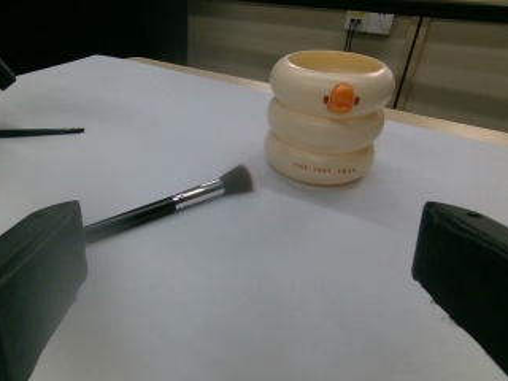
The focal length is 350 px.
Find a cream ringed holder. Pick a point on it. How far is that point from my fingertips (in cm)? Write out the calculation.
Where the fingertips would meet: at (246, 209), depth ≈ 11.2 cm
Cream ringed holder: at (332, 115), depth ≈ 26.8 cm
Ahead = object depth - fingertip depth = 26.8 - 11.2 = 15.6 cm
Right of the fingertips ≈ 8.0 cm
Down from the fingertips ≈ -6.5 cm
Total distance = √(ahead² + right² + down²) = √(15.6² + 8.0² + (-6.5)²) = 18.7 cm
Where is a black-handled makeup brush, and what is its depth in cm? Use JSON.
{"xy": [169, 205], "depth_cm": 27.3}
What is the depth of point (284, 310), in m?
0.204
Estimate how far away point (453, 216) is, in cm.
7.7
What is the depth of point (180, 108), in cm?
46.2
